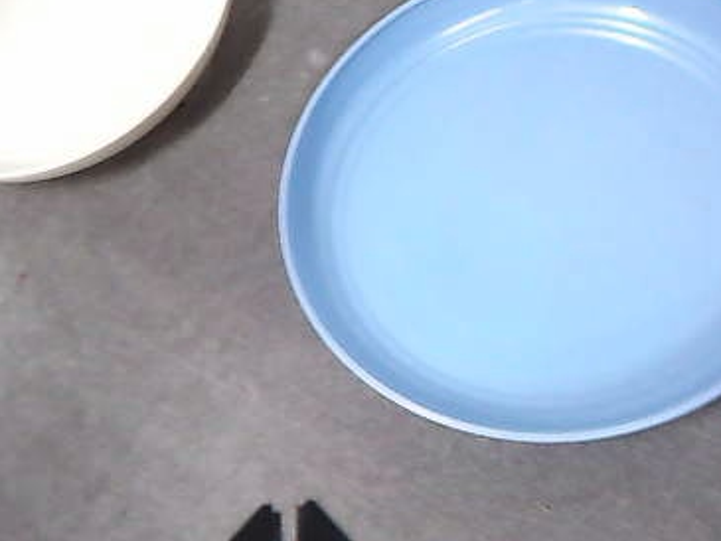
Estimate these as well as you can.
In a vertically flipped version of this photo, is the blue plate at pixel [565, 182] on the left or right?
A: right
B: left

A: right

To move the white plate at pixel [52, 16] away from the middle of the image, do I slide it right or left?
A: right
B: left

B: left

